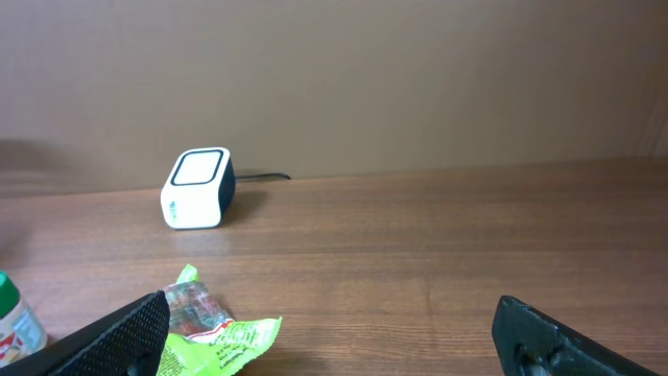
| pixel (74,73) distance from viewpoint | 584mm. |
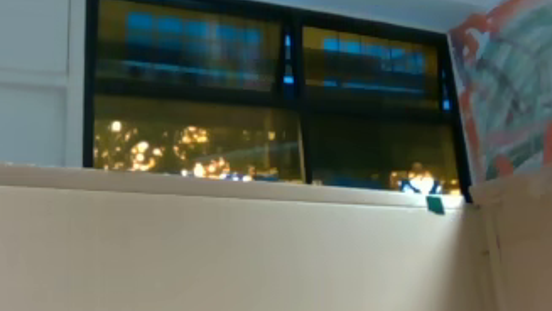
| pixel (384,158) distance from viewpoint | 3175mm. |
